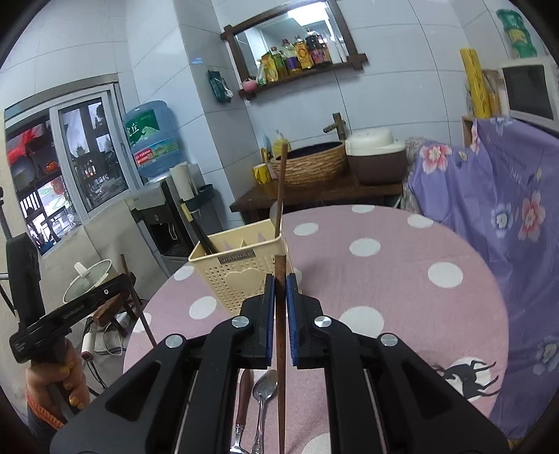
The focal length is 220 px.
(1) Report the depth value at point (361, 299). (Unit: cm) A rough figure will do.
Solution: 33 centimetres
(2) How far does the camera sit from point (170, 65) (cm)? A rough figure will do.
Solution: 80 centimetres
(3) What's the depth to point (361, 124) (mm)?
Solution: 1037 millimetres
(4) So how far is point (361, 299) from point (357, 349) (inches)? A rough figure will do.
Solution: 12 inches
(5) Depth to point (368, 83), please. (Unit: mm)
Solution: 896 millimetres
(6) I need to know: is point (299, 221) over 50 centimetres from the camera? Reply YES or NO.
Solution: YES
